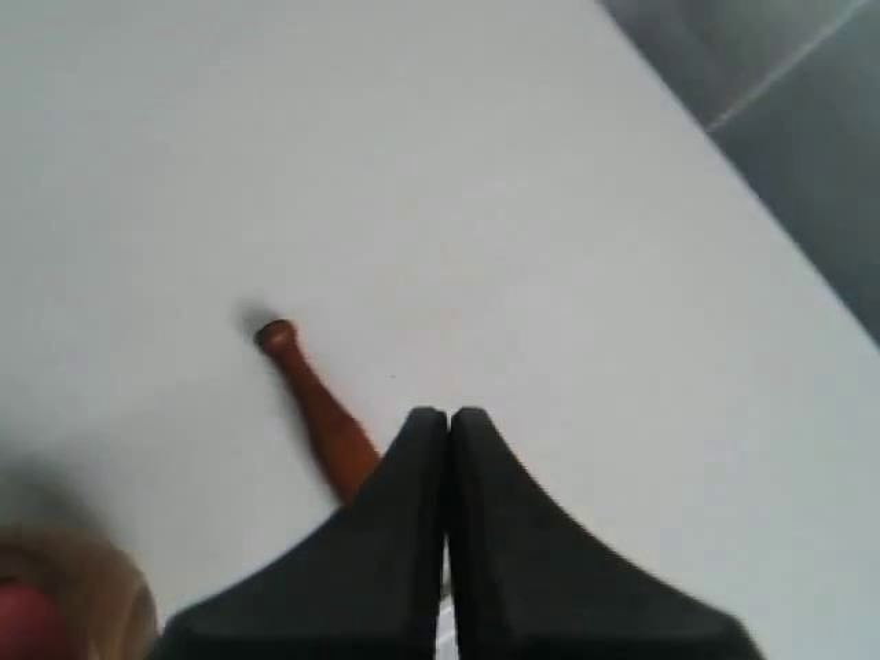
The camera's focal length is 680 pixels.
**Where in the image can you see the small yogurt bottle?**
I can't see the small yogurt bottle here.

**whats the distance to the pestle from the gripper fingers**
27.3 cm

